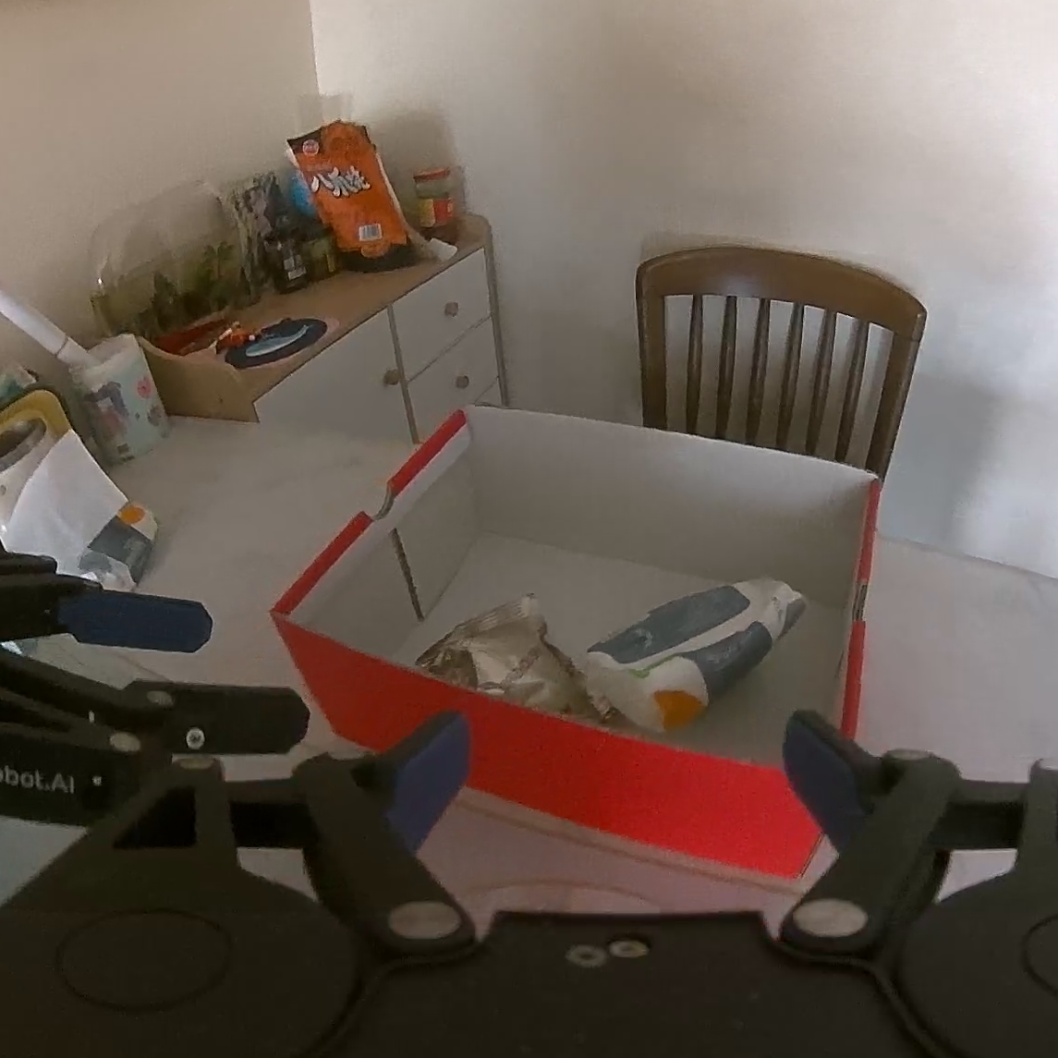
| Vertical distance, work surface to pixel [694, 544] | 1.2 in |
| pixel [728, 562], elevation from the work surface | 0.9 in |
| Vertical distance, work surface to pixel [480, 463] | 2.6 in |
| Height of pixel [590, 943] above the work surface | 10.8 in |
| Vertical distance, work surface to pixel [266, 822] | 10.2 in |
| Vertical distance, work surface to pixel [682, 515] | 2.1 in |
